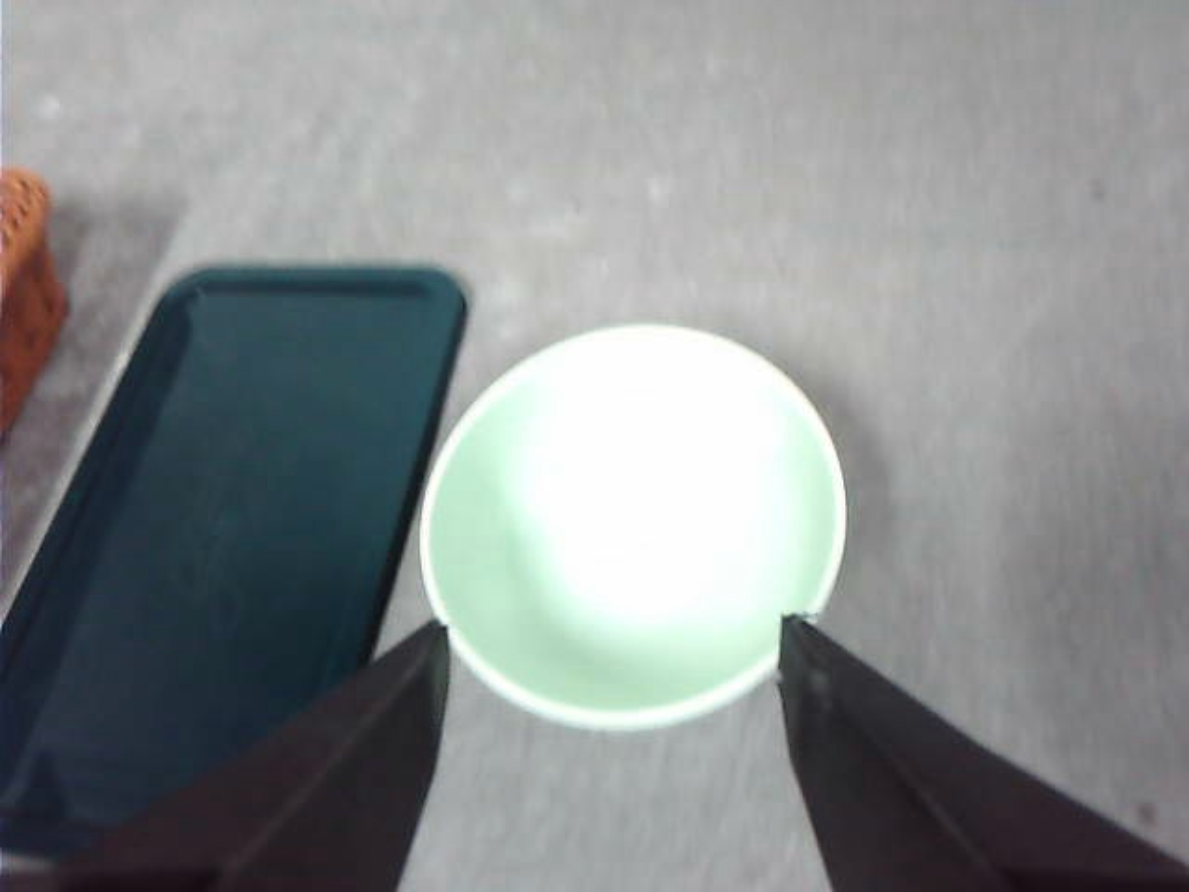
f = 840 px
> For a two-finger grasp, how wide is the green bowl seen at (x=634, y=510)?
[1] 29.0 cm
[2] 13.6 cm
[2] 13.6 cm
